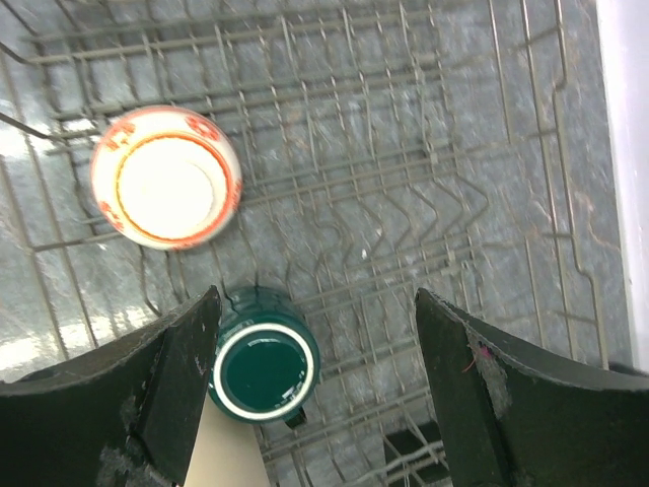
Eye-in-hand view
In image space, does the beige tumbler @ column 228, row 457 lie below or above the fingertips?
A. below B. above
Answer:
A.
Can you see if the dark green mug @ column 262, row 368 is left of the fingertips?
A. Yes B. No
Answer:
A.
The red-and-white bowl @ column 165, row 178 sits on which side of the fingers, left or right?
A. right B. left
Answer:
B.
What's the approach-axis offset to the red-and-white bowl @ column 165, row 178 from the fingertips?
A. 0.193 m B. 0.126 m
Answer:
B.
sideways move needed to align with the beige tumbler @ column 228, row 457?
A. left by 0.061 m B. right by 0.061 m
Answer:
A.
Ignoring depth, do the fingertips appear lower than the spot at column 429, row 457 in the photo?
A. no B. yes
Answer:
A.
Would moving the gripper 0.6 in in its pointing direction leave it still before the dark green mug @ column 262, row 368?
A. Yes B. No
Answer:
A.
